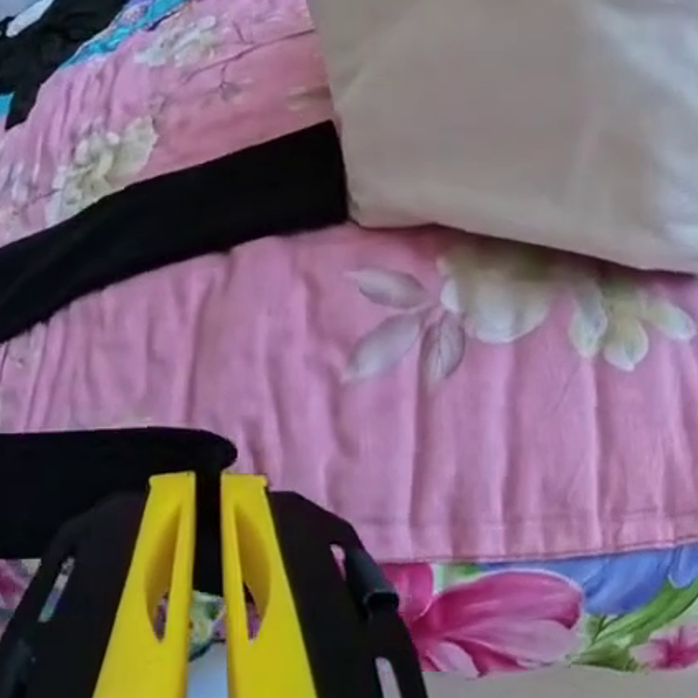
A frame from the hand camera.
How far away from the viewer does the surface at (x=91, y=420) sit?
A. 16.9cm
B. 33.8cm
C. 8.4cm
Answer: B
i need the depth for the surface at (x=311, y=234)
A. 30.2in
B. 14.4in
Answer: B
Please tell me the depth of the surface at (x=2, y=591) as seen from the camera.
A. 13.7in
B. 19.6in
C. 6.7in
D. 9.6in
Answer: A
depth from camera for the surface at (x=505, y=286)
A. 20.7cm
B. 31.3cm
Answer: B
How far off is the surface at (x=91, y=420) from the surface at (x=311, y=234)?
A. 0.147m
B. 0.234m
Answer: B
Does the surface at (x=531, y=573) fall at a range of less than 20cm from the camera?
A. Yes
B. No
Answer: B
